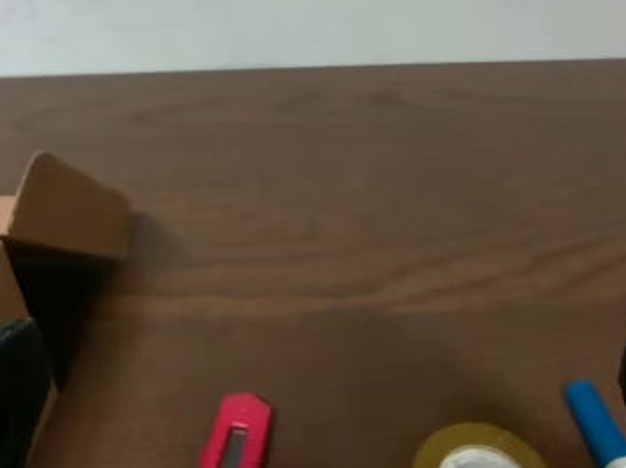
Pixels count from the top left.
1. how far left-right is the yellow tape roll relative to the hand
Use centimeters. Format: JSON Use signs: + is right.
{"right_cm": 6}
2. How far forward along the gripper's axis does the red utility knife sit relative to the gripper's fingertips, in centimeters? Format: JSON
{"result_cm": 11}
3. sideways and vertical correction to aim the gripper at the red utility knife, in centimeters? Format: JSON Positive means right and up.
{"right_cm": -4, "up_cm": -15}
